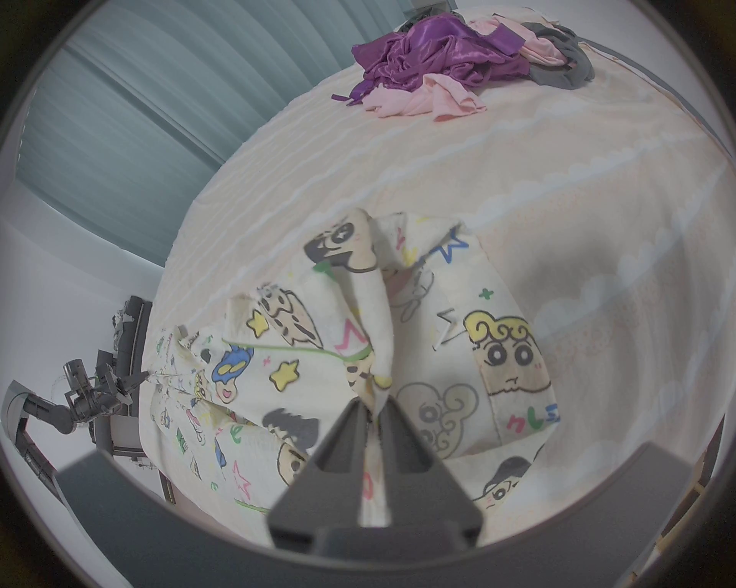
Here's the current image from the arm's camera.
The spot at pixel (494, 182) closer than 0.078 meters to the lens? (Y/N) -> N
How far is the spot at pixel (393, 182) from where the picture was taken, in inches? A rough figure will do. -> Approx. 6 inches
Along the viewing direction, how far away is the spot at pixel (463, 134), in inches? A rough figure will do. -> Approx. 6 inches
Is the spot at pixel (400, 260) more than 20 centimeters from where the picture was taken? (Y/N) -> N
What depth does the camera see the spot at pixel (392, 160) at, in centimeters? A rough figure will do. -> Approx. 17 centimeters
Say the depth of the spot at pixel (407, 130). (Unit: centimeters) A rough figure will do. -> Approx. 18 centimeters
